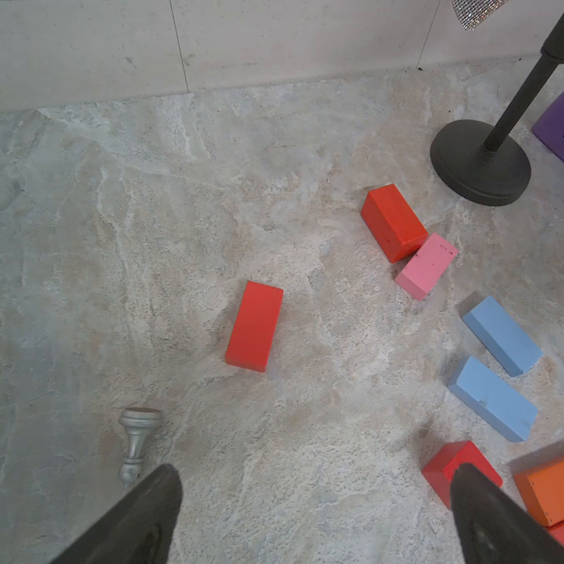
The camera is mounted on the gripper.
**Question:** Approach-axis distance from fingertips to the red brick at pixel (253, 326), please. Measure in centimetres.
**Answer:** I'd say 13.0cm.

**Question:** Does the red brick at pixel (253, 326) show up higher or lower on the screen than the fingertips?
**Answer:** In the shot, the red brick at pixel (253, 326) appears higher than the fingertips.

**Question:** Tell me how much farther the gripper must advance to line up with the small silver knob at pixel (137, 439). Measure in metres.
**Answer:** 0.070m more.

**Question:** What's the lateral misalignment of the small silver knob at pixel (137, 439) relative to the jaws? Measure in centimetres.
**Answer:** From here, 10.8cm left.

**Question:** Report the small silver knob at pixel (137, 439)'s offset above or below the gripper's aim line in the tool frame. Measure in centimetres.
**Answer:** Go 7.0cm down.

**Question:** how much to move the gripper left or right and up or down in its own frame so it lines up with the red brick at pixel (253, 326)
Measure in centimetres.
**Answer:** You'd move 4.6cm left and 3.5cm down.

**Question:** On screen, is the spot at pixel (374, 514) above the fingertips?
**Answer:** No.

